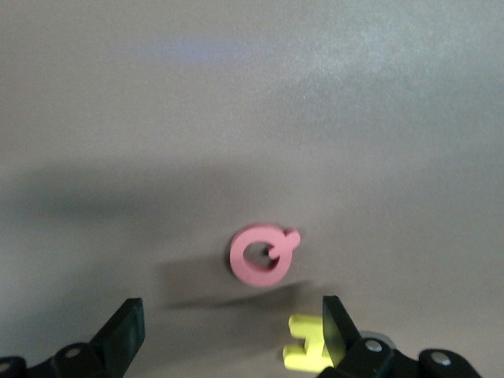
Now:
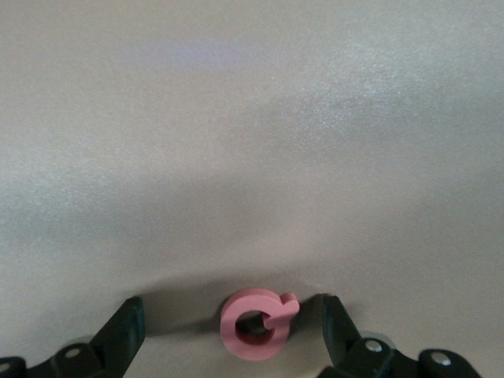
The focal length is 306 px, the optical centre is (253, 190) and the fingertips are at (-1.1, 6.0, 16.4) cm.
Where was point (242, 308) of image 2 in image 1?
[249, 240]
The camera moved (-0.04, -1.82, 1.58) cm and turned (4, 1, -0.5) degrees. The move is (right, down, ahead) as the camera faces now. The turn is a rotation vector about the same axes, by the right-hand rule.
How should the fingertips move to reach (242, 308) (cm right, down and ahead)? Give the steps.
Same point in image 1: (249, 240)
Lens distortion: small
With the camera's turn undone = (249, 240) rotated by (-4, -1, 0.5) degrees = (243, 262)
Shift in y = 262 - 308 = -46 px
Pixels from centre = 262 - 190 = 72 px
Depth = (focal length * move down - pixels from centre * move ahead) / shift = (306 * (-1.82) - 72 * 1.58) / (-46) = (-556.92 - 113.76) / (-46) = -670.68 / (-46) = 14.6 cm
Right of the camera = (x - centre x) * depth / focal length = (242 - 253) * 14.6 / 306 = -0.5 cm
Down from the camera = (y - centre y) * depth / focal length = (308 - 190) * 14.6 / 306 = 5.6 cm
From the fingertips = (right, down, depth) - fingertips = (-0.5, 5.6, 14.6) - (-1.1, 6.0, 16.4) = (0.6, -0.4, -1.8) cm
Would the fingertips close on that exact spot? yes
